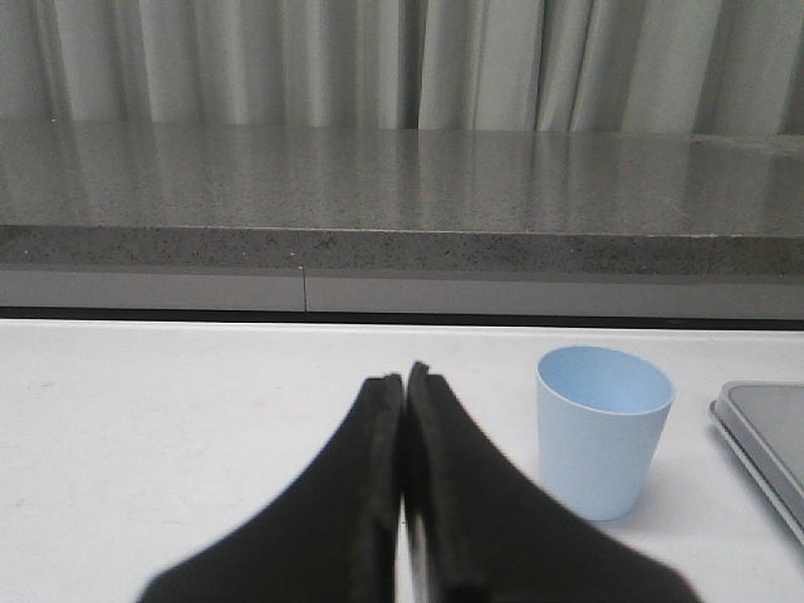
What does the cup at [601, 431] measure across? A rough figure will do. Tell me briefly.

The cup at [601, 431]: about 7 cm.

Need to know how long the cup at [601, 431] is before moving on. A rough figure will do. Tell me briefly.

I'd say 10 cm.

